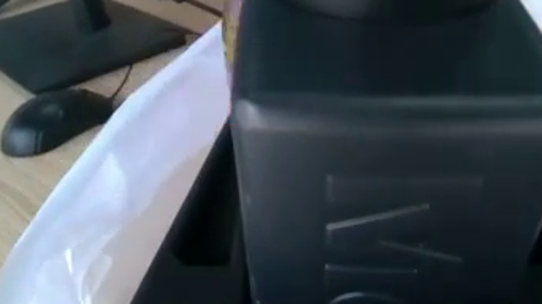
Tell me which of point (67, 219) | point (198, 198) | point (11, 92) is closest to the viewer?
point (198, 198)

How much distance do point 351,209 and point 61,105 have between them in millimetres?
414

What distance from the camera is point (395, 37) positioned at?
0.188 ft

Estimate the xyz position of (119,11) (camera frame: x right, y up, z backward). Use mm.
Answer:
(-186, 173, -644)

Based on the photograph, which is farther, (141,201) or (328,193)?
(141,201)

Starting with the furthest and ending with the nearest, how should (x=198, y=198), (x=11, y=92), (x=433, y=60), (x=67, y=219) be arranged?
(x=11, y=92) → (x=67, y=219) → (x=198, y=198) → (x=433, y=60)

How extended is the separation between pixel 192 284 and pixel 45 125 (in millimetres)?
382

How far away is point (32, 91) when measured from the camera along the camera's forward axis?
1.624 ft

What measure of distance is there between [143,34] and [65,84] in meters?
0.118

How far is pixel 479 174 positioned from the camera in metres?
0.052

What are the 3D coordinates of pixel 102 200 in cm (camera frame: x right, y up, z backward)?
(-5.8, -1.6, -18.5)

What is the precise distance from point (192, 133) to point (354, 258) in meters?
0.158

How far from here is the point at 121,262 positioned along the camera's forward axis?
0.184 m

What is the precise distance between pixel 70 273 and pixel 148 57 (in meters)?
0.419

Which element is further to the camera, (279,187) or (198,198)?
(198,198)

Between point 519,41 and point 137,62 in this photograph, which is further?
point 137,62

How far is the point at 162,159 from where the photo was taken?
0.663 feet

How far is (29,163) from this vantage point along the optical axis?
0.414 meters

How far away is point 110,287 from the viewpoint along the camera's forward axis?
0.583 ft

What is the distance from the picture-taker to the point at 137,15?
2.097ft

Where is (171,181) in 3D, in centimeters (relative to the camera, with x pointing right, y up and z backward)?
(-3.8, -1.1, -20.4)

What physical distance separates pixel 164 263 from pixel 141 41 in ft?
1.727

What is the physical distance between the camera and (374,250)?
0.197 feet
